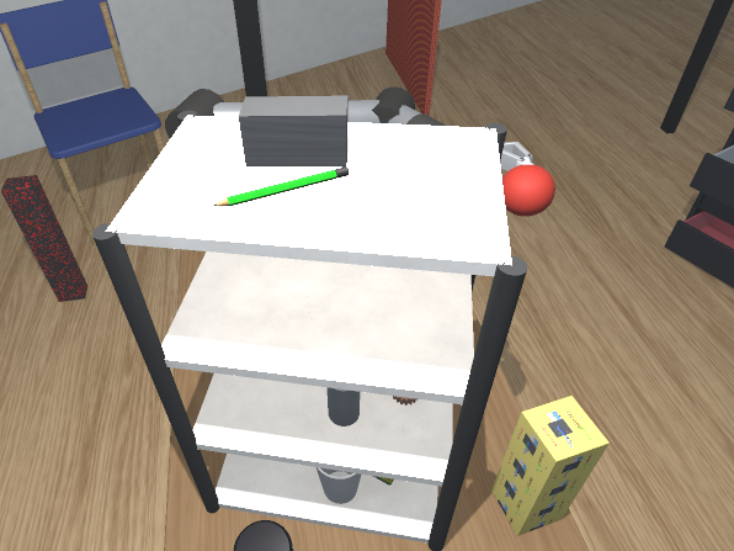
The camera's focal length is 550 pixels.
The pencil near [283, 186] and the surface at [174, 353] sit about 226 millimeters from each other.
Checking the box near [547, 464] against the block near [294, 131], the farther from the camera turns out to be the box.
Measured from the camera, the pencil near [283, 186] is 480 millimeters away.
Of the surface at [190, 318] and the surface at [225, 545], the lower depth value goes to the surface at [190, 318].
